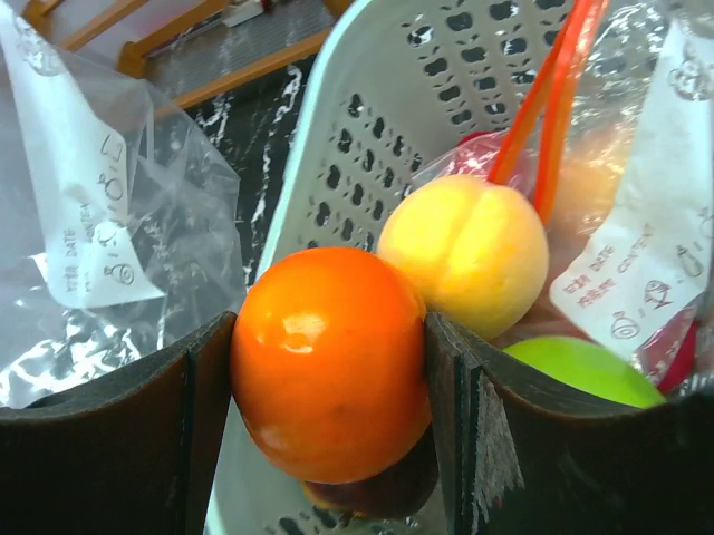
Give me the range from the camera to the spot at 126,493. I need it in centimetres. ~6.9 centimetres
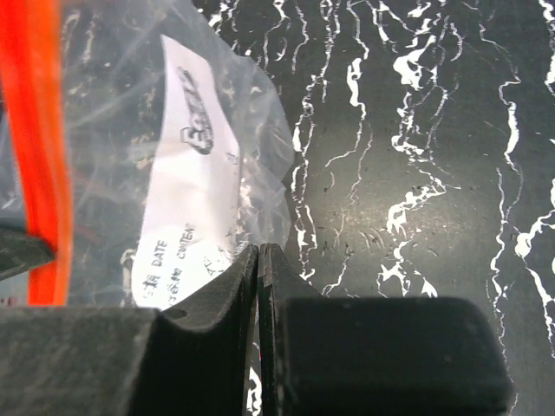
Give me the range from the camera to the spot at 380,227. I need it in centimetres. ~32.0 centimetres
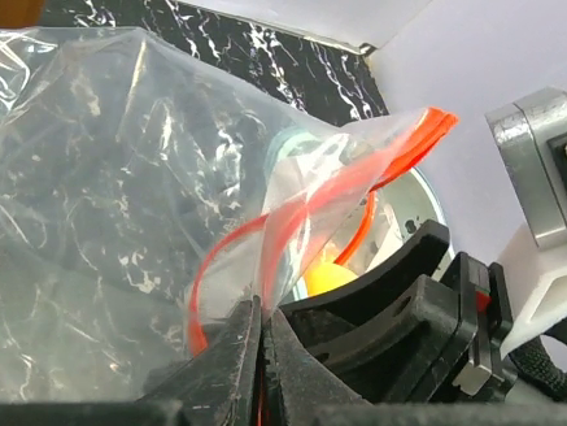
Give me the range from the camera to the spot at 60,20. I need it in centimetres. ~53.9 centimetres
